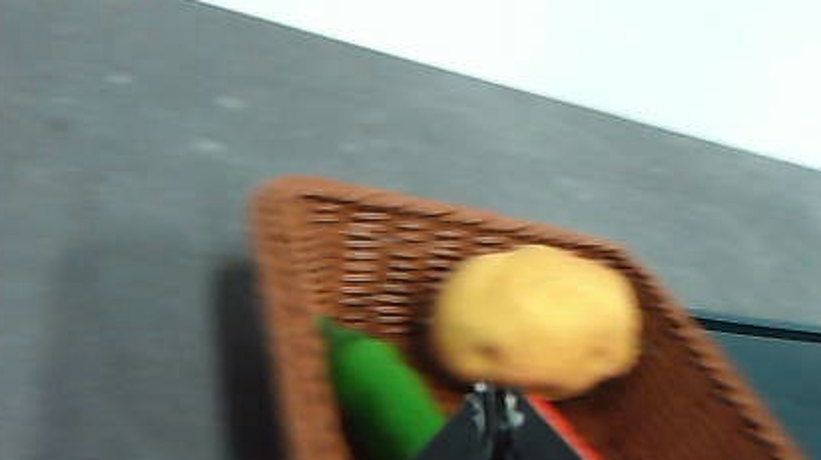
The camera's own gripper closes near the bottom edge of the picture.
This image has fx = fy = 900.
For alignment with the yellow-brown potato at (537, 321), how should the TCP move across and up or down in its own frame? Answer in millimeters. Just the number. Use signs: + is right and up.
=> (15, -84)
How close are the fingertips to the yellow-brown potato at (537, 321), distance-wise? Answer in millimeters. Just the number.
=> 230
